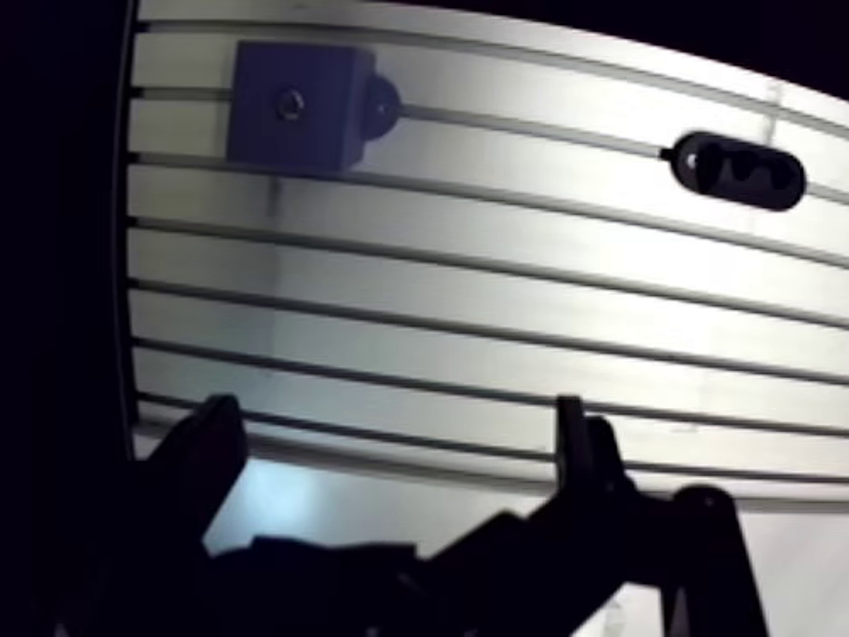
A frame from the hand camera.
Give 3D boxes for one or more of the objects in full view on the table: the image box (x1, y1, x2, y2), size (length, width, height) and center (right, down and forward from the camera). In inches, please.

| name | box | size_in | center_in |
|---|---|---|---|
| black oval plastic part | [663, 132, 807, 212] | [3.7, 1.7, 1.6] | [8.2, -4.1, 15.6] |

